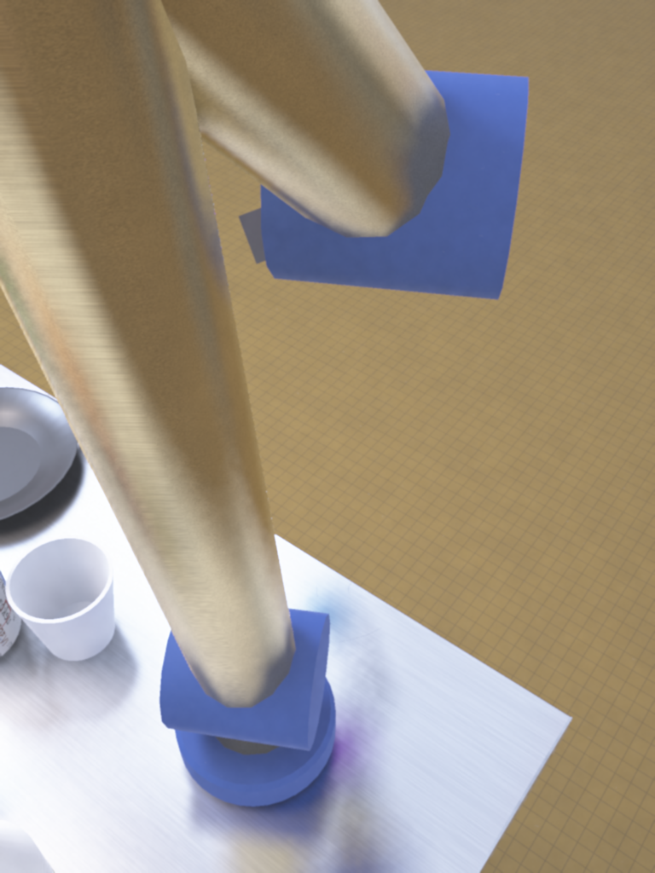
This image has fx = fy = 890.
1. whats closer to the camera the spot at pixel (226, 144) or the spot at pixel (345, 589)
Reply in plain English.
Looks like the spot at pixel (226, 144).
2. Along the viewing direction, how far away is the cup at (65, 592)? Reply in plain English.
The depth is 0.80 meters.
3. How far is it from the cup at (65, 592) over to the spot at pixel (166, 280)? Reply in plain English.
approx 0.59 meters
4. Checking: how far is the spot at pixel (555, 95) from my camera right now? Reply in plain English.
Its depth is about 3.31 meters.
